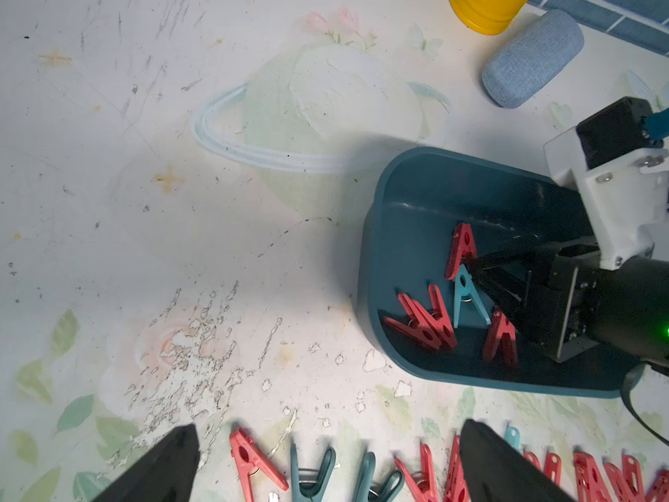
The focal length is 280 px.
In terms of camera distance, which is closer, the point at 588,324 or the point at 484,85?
the point at 588,324

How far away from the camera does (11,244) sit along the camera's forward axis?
7.99 inches

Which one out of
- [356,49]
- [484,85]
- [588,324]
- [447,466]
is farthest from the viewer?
[484,85]

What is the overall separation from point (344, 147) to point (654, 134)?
0.698 ft

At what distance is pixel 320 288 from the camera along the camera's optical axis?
0.249 meters

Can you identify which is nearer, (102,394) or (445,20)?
(102,394)

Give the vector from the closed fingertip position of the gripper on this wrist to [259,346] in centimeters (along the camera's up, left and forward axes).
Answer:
(-1.8, 6.0, 13.4)

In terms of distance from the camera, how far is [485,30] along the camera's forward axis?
1.211 feet

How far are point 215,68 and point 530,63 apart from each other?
1.097 ft

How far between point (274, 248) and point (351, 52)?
8.78 inches

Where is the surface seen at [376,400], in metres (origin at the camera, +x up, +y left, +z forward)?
(-0.121, -0.036, 0.238)

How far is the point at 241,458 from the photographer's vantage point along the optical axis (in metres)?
0.199

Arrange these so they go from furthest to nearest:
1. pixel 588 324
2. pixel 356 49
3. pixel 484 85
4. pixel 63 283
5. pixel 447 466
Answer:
pixel 484 85, pixel 356 49, pixel 447 466, pixel 63 283, pixel 588 324

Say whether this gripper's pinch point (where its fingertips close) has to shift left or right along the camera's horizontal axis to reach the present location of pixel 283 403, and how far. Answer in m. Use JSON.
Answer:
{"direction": "left", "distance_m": 0.039}

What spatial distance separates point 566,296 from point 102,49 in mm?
408

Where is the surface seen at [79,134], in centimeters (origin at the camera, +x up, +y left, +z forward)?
(8.9, 21.0, 23.2)

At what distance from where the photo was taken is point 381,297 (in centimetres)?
25.6

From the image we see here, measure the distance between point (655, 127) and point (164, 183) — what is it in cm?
33.5

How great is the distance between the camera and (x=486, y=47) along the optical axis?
0.369 metres

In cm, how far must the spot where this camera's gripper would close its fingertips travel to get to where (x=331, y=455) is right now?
15.7

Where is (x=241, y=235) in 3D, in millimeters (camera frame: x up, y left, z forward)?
(12, 81, 244)

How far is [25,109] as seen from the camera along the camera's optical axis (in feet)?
0.746

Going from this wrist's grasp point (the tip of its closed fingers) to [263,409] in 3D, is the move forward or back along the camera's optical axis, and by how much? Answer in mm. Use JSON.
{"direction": "forward", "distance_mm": 124}

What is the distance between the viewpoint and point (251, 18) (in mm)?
298

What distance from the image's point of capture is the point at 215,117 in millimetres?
264

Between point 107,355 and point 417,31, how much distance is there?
0.436 meters
